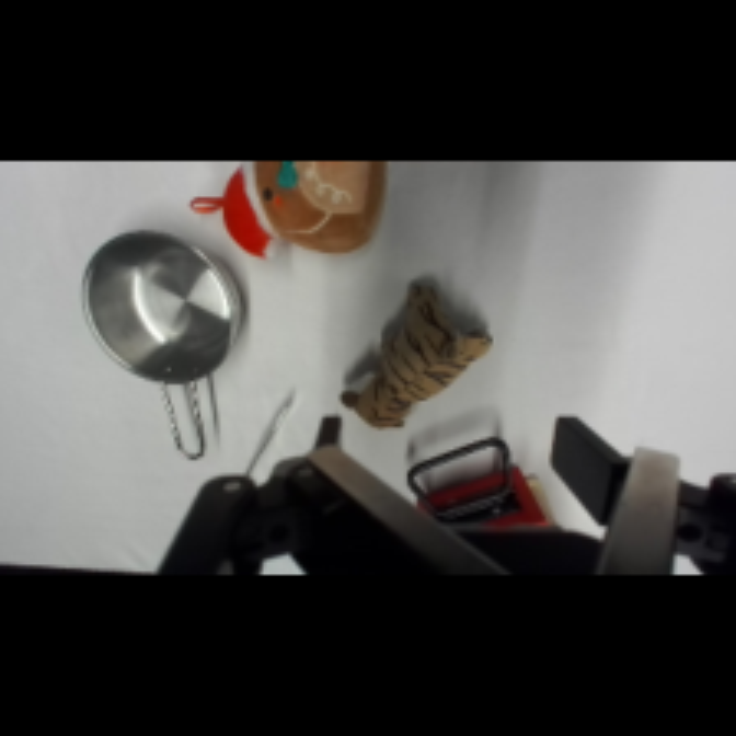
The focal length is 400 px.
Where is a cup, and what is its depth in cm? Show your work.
Position in the image: (162, 307)
Endpoints: (130, 368), (235, 289)
Size in the image = sqrt((235 - 130)^2 + (368 - 289)^2) = 131 px
Actual size: about 12.7 cm
Distance = focal length * actual size / size in the image = 400 * 12.7 / 131 = 38.8 cm
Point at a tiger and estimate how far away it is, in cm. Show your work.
Position in the image: (418, 353)
Endpoints: (359, 413), (447, 320)
Size in the image = sqrt((447 - 359)^2 + (413 - 320)^2) = 128 px
Actual size: about 11.9 cm
Distance = focal length * actual size / size in the image = 400 * 11.9 / 128 = 37.2 cm
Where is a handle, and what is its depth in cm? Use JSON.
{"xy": [468, 481], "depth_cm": 45.0}
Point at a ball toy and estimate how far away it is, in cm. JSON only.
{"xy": [320, 202], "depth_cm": 30.5}
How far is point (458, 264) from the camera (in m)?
0.37
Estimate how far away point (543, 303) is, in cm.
38.0
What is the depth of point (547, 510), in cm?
46.1
